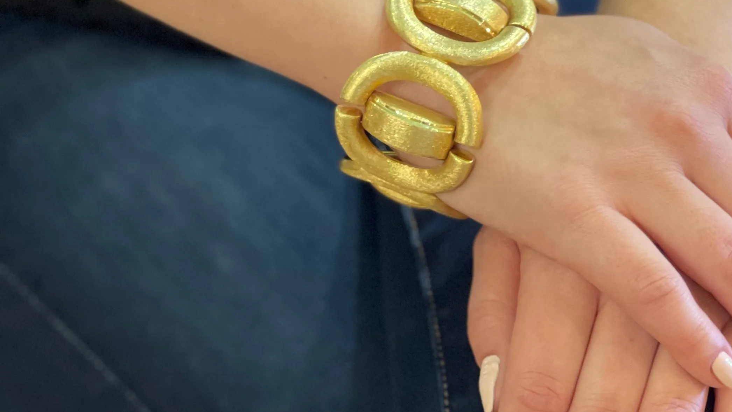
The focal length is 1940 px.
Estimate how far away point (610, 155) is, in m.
0.65
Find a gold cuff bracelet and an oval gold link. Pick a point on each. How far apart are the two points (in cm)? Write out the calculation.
Gold cuff bracelet: at (442, 39), depth ≈ 65.6 cm
Oval gold link: at (389, 165), depth ≈ 67.1 cm
Gap across the image ≈ 4.6 cm
Depth gap = 67.1 − 65.6 = 1.5 cm
Distance = √(gap across the image² + depth gap²) = √(4.6² + 1.5²) = 4.8 cm
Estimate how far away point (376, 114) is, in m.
0.66
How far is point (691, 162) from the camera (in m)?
0.66
